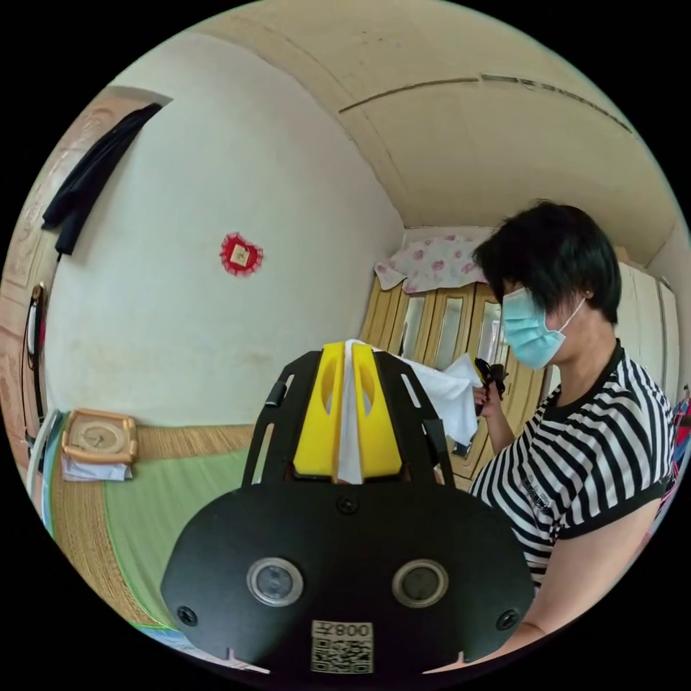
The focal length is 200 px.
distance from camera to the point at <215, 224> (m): 0.8
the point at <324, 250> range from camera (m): 1.5
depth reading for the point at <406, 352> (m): 1.9
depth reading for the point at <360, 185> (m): 1.6
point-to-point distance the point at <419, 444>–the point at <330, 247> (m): 1.7
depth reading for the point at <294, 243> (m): 1.3
